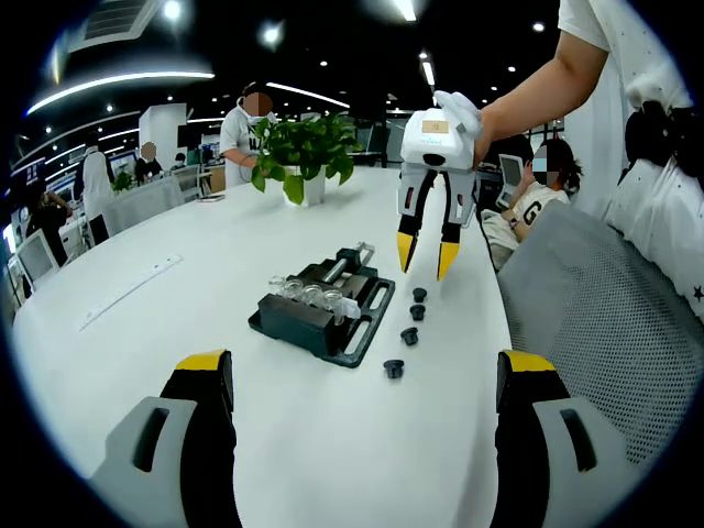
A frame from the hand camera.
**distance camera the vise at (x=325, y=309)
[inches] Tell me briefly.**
It's 8.5 inches away.

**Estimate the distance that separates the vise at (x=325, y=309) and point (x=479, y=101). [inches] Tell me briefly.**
Estimated: 259.9 inches.

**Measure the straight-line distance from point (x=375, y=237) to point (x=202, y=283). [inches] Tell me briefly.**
They're about 14.0 inches apart.

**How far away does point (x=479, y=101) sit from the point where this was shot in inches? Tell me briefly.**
Roughly 174.5 inches.

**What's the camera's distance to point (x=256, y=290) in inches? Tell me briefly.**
Roughly 12.4 inches from the viewpoint.

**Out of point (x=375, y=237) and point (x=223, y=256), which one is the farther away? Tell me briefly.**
Point (x=375, y=237), I'd say.

